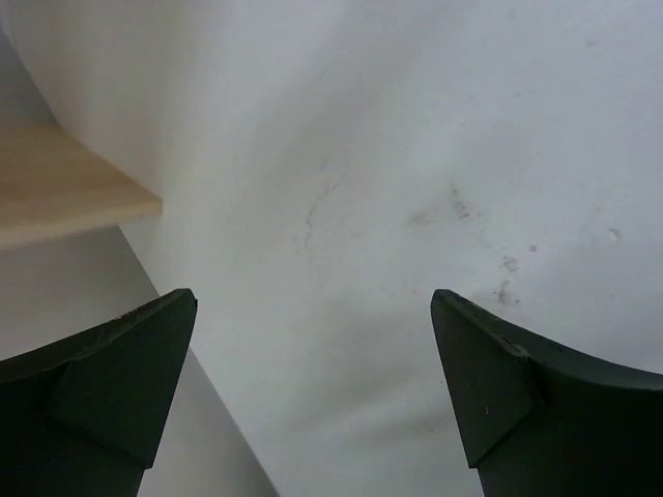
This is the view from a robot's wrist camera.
Question: Depth estimate for the surface at (58, 408), please. Answer in cm. No need to be exact. Digits only.
Answer: 7

Question: What is the Euclidean distance between the surface at (58, 408) and the surface at (518, 457), in cm? No need to be exact. Digits only.
Answer: 9

Question: what depth is the surface at (518, 457) at
Answer in cm. No need to be exact. Digits only.
Answer: 8

Question: What's the range from the camera to the surface at (287, 136), in cm? No need to be exact. Digits only.
Answer: 25

Question: For this image, determine the depth of the surface at (290, 118). Answer in cm. No need to be exact. Digits only.
Answer: 24

